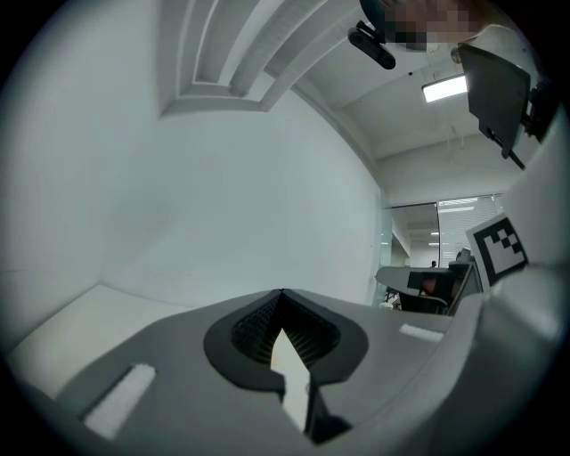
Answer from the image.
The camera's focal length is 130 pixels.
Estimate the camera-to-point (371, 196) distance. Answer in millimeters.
1700mm
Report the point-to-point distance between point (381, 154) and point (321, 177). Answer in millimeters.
2510mm
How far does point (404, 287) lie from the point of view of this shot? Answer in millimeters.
150mm
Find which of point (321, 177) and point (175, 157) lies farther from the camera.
Point (321, 177)
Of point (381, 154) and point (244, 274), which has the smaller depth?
Point (244, 274)
